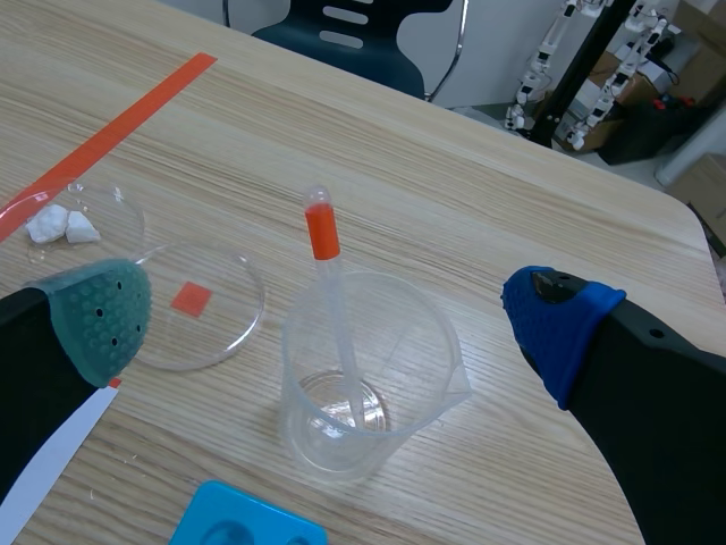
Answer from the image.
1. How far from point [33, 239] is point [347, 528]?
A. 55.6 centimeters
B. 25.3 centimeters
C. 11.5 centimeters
B
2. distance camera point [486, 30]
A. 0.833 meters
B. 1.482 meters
B
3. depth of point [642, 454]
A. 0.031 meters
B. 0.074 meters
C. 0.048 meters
B
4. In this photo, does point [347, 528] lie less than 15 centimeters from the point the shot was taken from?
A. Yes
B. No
B
